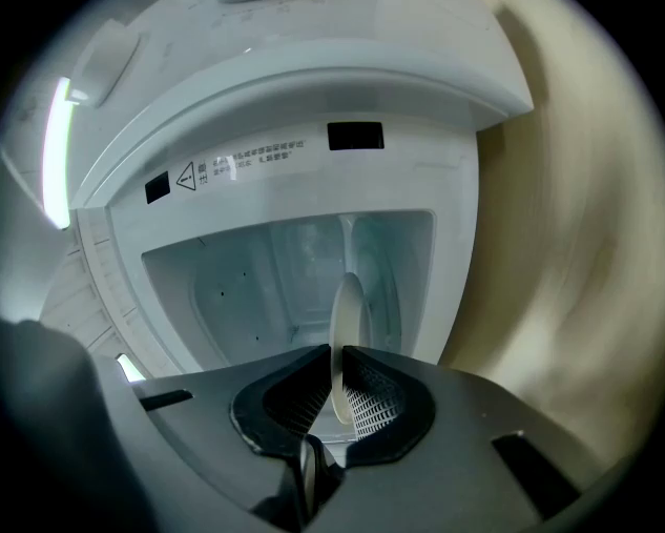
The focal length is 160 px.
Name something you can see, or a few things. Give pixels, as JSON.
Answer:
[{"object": "plate", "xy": [346, 307]}]

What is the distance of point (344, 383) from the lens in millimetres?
104

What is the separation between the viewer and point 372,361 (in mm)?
81

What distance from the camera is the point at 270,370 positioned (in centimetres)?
6.5

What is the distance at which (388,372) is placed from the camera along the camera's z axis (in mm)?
68
